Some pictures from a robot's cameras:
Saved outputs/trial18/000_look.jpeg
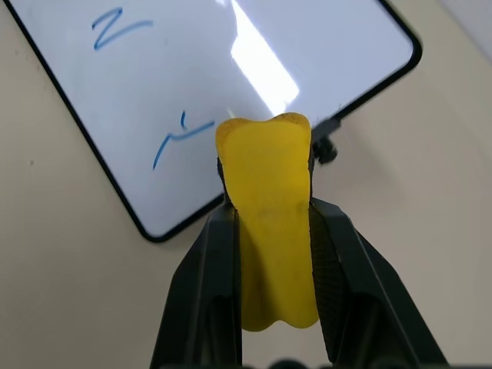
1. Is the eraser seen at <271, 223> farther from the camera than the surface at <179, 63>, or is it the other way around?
The surface at <179, 63>.
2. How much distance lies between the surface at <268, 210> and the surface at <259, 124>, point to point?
1.1 inches.
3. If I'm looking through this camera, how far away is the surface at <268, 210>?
3.6 inches.
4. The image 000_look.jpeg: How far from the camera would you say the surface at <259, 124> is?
3.8 inches.
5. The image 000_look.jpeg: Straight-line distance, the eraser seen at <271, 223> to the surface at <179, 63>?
6.1 inches.
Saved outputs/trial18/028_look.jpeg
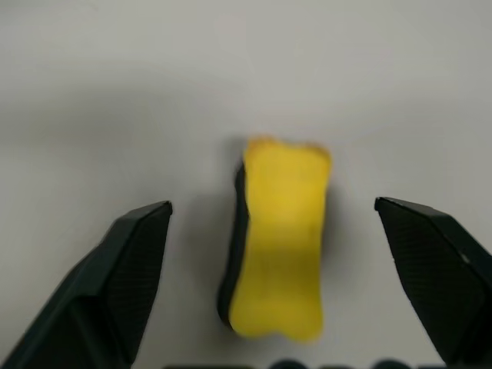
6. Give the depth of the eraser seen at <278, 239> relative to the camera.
4.7 inches.
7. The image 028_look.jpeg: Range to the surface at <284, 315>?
4.4 inches.
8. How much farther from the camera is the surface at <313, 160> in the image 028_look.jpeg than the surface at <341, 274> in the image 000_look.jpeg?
2.6 inches.
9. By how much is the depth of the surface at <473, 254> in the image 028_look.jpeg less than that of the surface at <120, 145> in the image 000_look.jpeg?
5.7 inches.
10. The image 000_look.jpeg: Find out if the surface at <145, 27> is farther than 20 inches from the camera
No.
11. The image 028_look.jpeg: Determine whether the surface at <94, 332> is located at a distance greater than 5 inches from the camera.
No.
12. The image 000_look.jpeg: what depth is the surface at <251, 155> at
3.7 inches.
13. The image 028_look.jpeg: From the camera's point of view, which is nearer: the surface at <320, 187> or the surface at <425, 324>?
The surface at <425, 324>.
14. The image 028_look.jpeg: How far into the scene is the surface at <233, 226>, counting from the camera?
5.2 inches.
